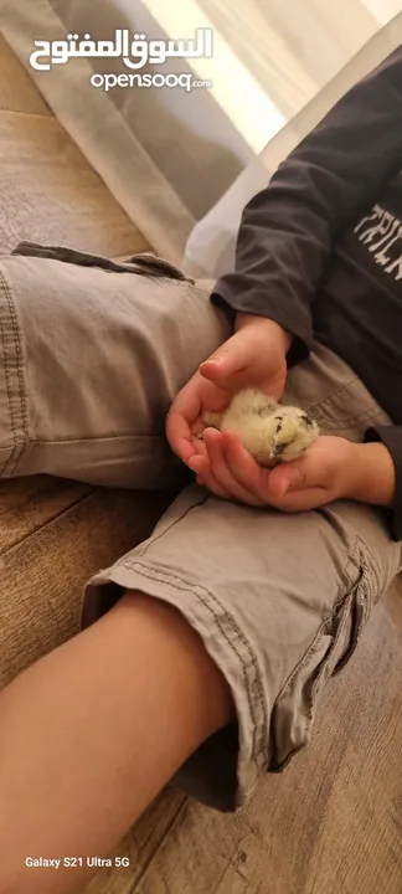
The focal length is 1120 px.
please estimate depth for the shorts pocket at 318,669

Depth: 65.7cm.

